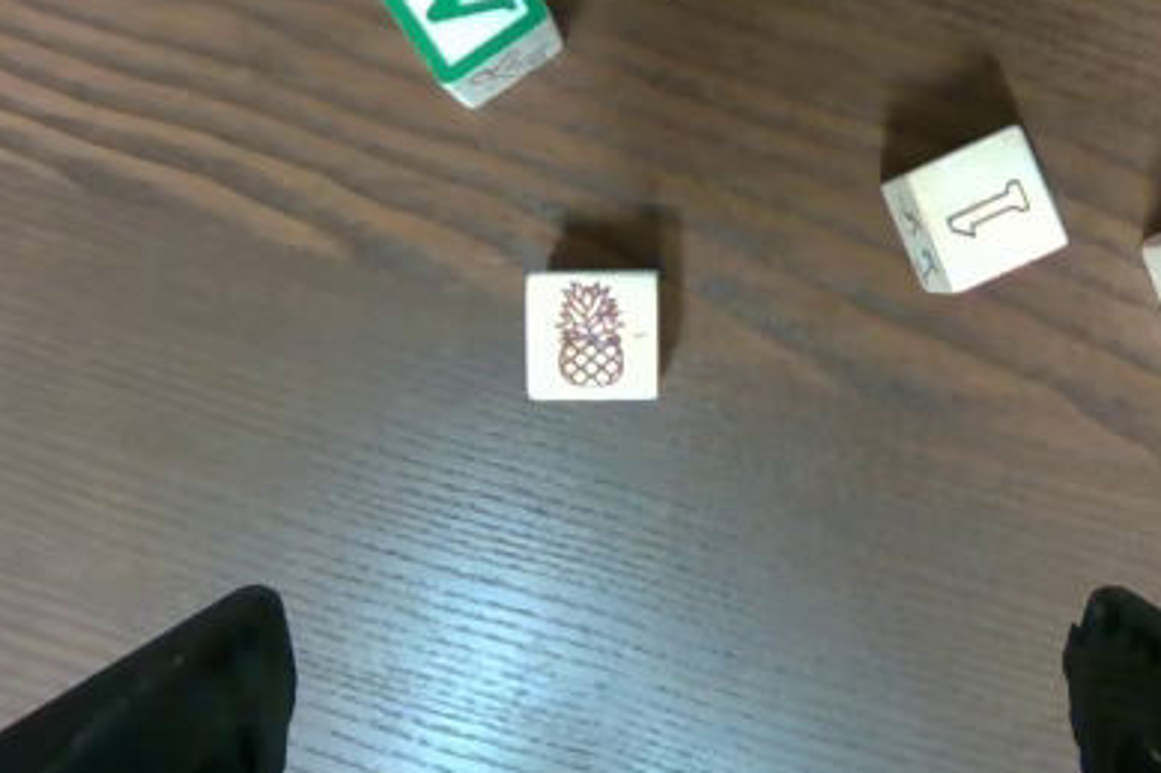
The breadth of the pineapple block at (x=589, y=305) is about 0.03 metres.
